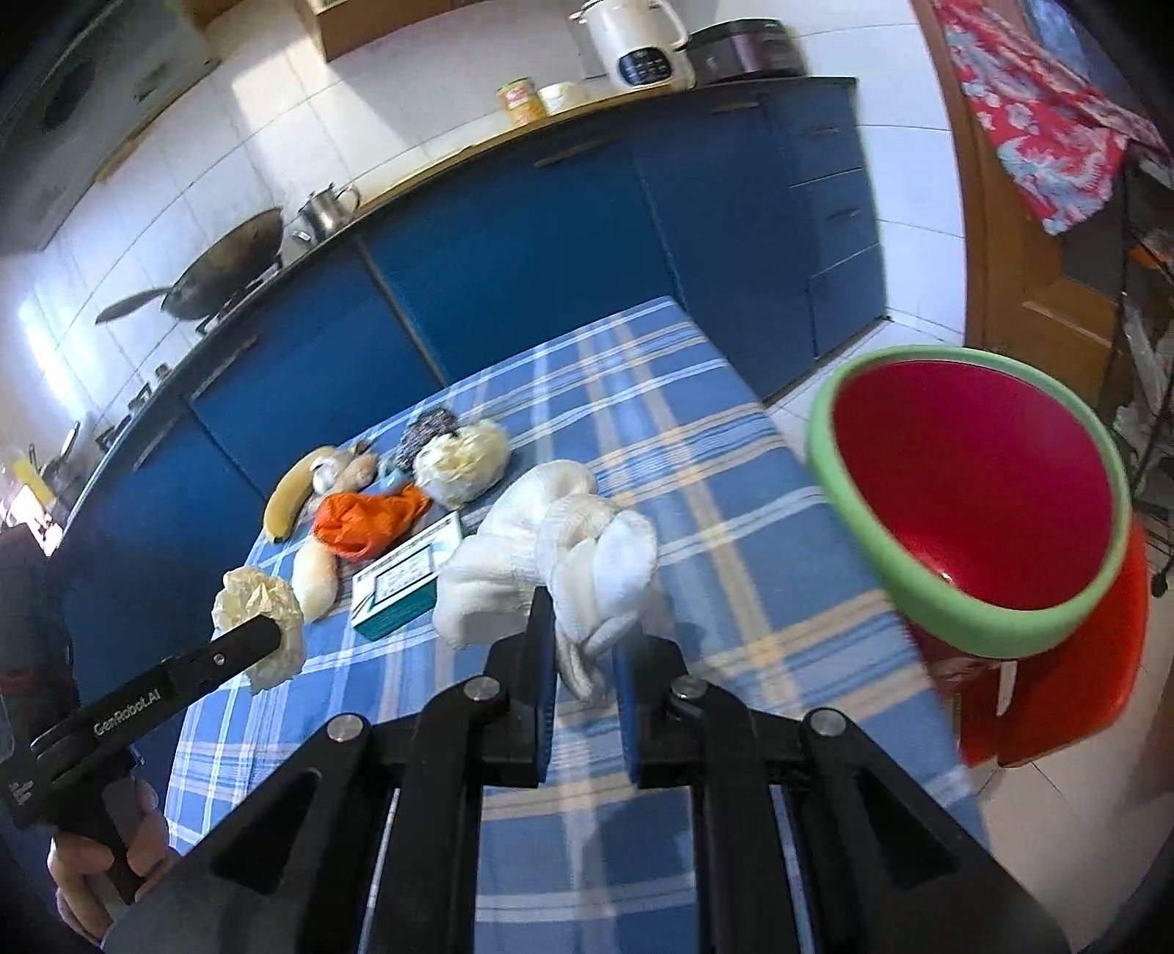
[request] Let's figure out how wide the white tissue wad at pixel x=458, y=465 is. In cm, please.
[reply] about 4.6 cm
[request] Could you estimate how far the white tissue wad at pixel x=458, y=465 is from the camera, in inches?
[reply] about 11.6 in
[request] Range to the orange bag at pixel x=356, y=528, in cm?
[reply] about 27.4 cm
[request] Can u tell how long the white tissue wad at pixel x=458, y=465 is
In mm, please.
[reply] about 69 mm
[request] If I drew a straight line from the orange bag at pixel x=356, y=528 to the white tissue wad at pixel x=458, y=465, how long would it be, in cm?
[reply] about 8.3 cm
